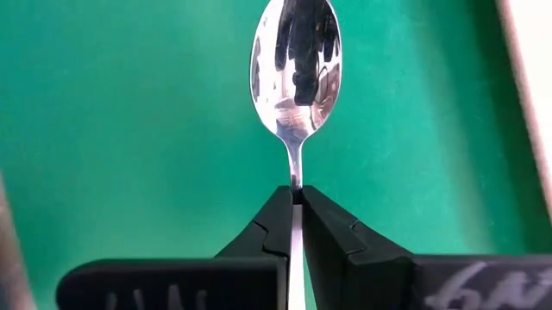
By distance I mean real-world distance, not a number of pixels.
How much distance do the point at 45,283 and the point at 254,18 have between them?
0.17 metres

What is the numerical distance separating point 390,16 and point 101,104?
150 mm

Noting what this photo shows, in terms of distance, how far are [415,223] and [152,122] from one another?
140mm

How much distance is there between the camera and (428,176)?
0.462 ft

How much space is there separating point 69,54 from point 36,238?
9.1 cm

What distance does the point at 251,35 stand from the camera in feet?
0.46

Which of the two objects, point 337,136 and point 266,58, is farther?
point 337,136

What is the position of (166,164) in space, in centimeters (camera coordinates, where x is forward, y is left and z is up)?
(13.7, 5.3, -0.6)

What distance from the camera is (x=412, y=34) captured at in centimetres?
14.1

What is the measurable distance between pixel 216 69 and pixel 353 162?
82 mm

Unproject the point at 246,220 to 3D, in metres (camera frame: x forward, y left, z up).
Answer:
(0.139, 0.014, -0.033)

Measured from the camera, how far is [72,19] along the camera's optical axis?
0.447 feet

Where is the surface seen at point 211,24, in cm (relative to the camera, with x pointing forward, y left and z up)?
(13.8, 3.1, 6.3)

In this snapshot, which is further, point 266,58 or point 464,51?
point 464,51

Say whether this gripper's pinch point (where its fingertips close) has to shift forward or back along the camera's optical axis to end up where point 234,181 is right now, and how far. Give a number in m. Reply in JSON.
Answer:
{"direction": "forward", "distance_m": 0.029}

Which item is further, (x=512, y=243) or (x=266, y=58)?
(x=512, y=243)

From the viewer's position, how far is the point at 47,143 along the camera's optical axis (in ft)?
0.44

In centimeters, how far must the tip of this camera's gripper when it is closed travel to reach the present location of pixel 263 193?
3.4

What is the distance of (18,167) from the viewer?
0.14 metres

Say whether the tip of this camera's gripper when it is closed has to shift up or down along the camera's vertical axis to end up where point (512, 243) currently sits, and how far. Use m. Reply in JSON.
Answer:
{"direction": "down", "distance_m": 0.028}

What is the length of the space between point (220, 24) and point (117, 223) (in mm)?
110

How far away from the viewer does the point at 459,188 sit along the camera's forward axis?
0.463ft

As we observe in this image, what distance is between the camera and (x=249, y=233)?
0.07m

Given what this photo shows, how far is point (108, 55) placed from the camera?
13.6 centimetres

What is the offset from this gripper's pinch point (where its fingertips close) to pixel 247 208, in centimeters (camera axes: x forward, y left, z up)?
(2.9, 2.4, -0.9)
